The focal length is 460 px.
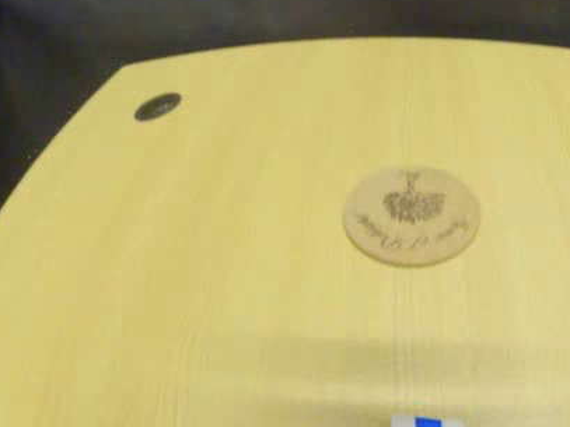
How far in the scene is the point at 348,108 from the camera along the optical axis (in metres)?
0.442

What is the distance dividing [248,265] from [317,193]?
8.7 centimetres

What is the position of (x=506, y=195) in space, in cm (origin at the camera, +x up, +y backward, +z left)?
(1.9, -31.1, -16.6)

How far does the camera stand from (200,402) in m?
0.244

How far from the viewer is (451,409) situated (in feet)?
0.666

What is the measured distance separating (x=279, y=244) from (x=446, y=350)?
0.483 ft

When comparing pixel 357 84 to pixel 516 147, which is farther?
pixel 357 84

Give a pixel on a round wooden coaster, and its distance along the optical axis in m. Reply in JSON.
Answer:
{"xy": [411, 216], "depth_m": 0.313}

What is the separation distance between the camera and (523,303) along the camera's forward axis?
0.239 metres

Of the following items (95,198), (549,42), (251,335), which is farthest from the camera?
(549,42)

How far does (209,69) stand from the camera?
0.588 m

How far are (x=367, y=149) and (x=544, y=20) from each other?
15.70 inches

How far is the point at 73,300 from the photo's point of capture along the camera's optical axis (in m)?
0.334

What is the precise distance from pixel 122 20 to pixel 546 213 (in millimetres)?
762

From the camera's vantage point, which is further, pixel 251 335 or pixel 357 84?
pixel 357 84

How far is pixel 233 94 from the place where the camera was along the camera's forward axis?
51.2 cm

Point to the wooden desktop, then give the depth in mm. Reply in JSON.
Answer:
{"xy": [212, 371], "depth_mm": 258}

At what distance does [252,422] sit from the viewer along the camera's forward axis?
0.227 m

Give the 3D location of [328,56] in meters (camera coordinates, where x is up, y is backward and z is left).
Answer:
(0.227, -0.546, -0.042)
